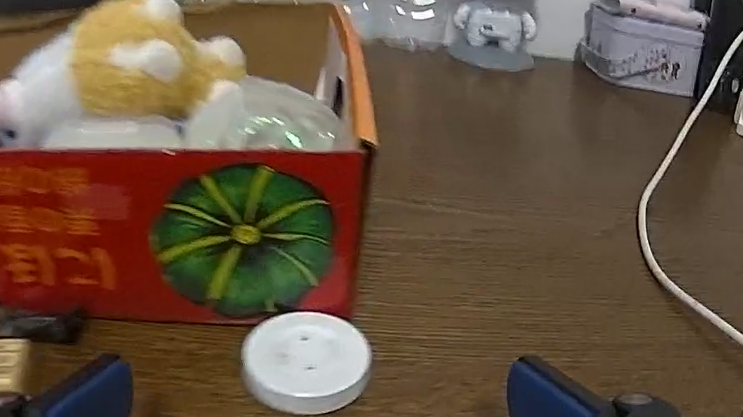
1. Sweeping upward from the bottom border of the picture, would the plush toy @ (130,70) be reached before the white round disc @ (306,363)?
No.
2. Which direction should the white round disc @ (306,363) be nudged, right or left, to bring it sideways toward the plush toy @ (130,70) in the picture?
Left.
3. If a horizontal line sweeps up the photo from its bottom edge, which would it touch first, the white round disc @ (306,363) or the plush toy @ (130,70)?
The white round disc.
4. Which of the image's two halves, left or right, should you print if you want the plush toy @ (130,70) in the print?
Left.
